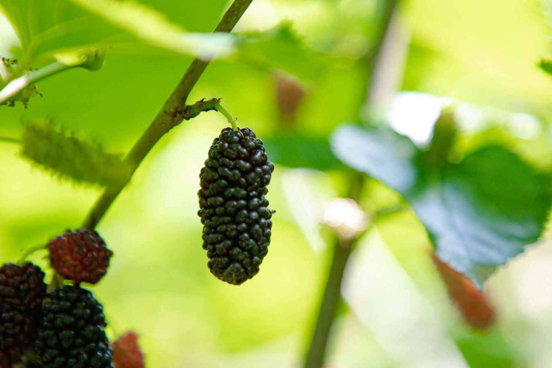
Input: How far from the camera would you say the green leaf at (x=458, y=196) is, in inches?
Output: 7.7 inches
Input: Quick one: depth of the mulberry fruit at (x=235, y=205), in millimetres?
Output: 141 millimetres
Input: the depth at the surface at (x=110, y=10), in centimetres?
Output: 14.0 centimetres
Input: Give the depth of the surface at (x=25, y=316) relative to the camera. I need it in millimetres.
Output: 156 millimetres
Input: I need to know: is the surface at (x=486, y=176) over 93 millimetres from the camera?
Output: yes
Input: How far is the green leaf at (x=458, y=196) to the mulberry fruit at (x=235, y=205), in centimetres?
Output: 7.3 centimetres
